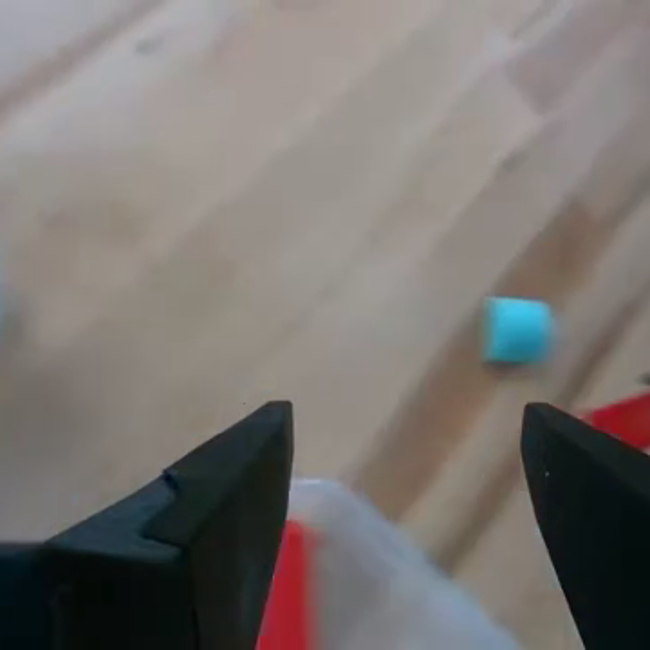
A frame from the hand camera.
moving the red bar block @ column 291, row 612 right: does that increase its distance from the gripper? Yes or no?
No
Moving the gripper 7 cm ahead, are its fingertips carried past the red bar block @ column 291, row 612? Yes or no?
No
